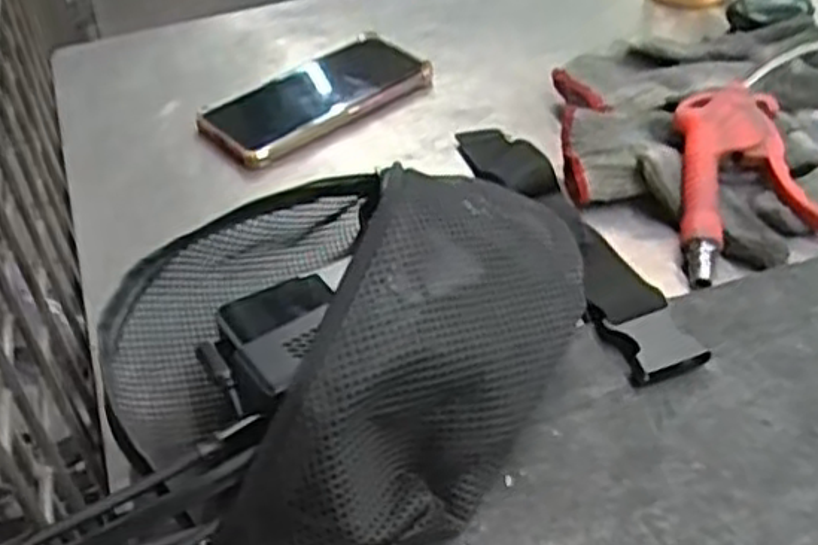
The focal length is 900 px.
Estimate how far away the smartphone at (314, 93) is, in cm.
65.4
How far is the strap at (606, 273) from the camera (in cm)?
52.1
